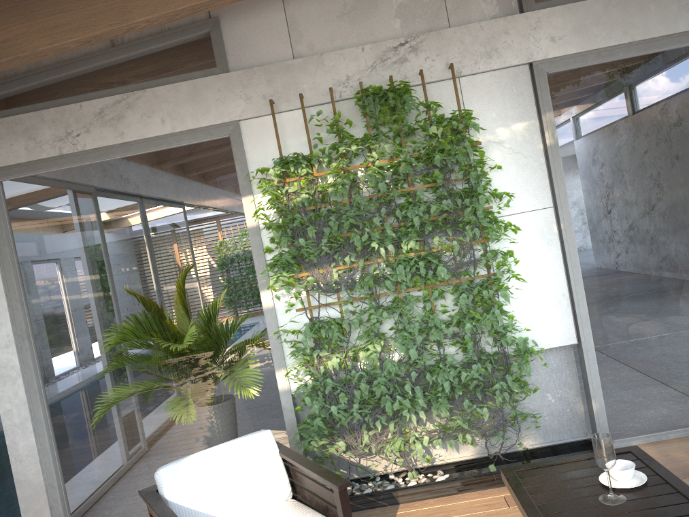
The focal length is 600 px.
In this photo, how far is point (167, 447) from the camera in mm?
4229

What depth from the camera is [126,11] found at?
3.57 metres

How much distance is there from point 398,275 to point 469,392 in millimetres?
928

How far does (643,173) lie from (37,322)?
4.29 m

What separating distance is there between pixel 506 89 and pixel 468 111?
356 millimetres

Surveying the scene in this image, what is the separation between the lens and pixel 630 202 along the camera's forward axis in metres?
4.05

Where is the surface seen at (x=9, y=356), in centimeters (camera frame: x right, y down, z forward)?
(-232, 68, 418)

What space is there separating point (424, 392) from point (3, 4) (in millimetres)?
3565

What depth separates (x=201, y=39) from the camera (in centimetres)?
411

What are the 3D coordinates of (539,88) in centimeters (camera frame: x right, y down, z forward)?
(129, -113, 400)

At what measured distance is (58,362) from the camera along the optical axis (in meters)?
4.23

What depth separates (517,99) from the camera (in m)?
4.03

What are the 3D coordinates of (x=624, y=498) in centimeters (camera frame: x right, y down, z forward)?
(121, 104, 260)

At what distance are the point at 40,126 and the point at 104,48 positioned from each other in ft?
2.26

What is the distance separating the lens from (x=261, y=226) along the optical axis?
162 inches

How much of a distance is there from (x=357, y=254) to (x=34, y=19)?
7.90ft

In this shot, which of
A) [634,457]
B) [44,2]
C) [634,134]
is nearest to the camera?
[634,457]

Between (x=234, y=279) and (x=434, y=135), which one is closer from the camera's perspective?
(x=434, y=135)

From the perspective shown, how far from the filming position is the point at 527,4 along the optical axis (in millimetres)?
3988

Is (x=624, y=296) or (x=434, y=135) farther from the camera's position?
(x=624, y=296)

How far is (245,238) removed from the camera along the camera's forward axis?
4153 mm

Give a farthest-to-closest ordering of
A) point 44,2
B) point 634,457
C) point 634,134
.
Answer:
point 634,134 → point 44,2 → point 634,457

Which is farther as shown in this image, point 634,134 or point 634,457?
point 634,134
